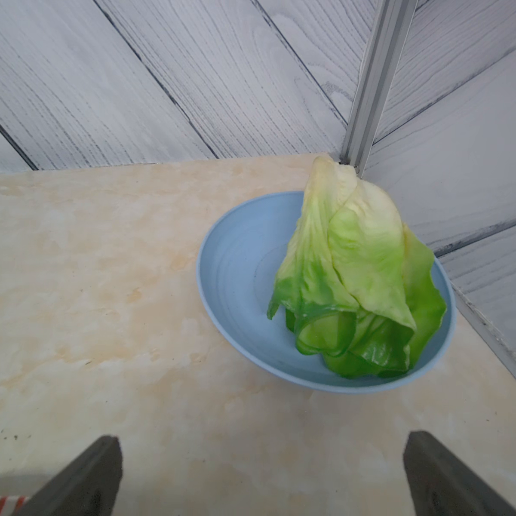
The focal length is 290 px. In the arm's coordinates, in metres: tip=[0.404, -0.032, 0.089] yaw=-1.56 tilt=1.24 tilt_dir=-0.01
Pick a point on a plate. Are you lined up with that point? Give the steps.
Plate: pixel (241, 255)
Spot straight below the gripper: (251, 490)
Gap right in the image ≈ -0.013 m
Gap up in the image ≈ 0.146 m
Image right, in the arm's axes = (cos(yaw), sin(yaw)) = (cos(-1.56), sin(-1.56)) = (0.011, -1.000)
Image up, in the arm's axes = (-sin(yaw), cos(yaw)) = (1.000, 0.011)
Move = gap right * image right + gap up * image up = -0.013 * (0.011, -1.000) + 0.146 * (1.000, 0.011) = (0.146, 0.015) m
New position = tip + move = (0.404, -0.032) + (0.146, 0.015) = (0.550, -0.017) m
Distance to move = sqrt(0.146^2 + 0.015^2) = 0.147 m
Lined up (within 0.02 m)? 0.147 >= 0.02, so no
